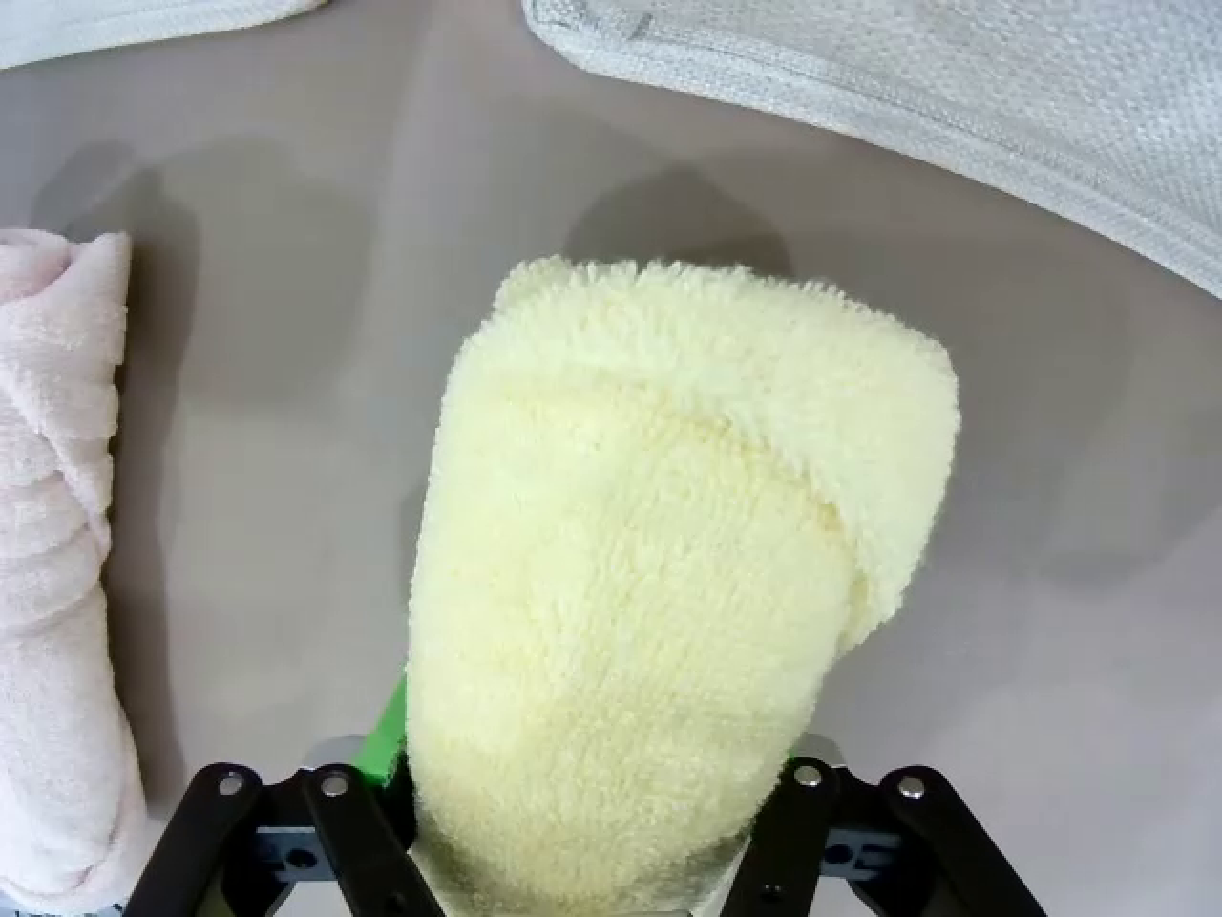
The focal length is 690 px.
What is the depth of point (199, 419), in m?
0.151
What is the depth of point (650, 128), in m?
0.122
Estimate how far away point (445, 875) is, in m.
0.097
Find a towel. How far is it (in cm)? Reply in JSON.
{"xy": [690, 472], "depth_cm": 7.6}
